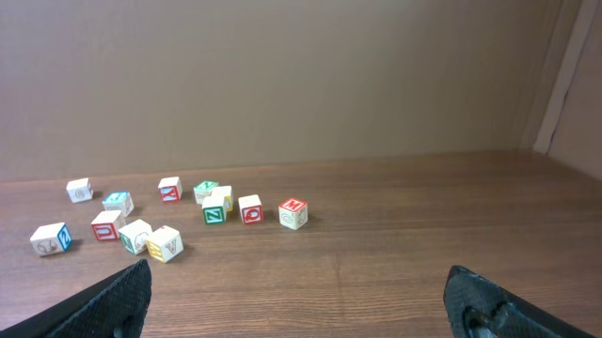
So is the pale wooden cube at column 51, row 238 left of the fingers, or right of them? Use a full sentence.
To line up with the pale wooden cube at column 51, row 238, the gripper must shift left.
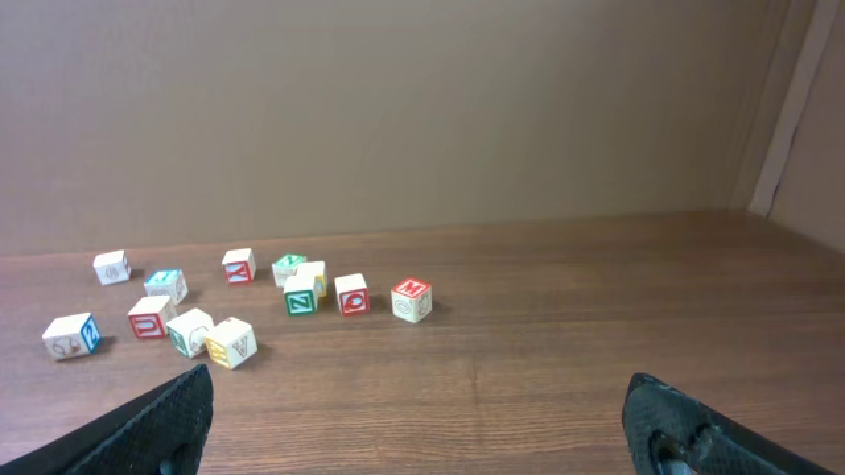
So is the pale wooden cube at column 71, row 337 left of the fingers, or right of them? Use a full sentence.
To line up with the pale wooden cube at column 71, row 337, the gripper must shift left.
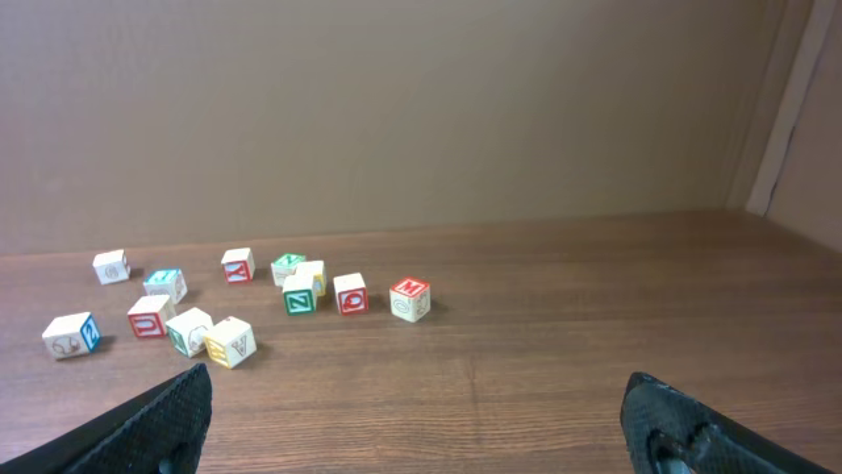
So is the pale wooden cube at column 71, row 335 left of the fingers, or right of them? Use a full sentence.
To line up with the pale wooden cube at column 71, row 335, the gripper must shift left.
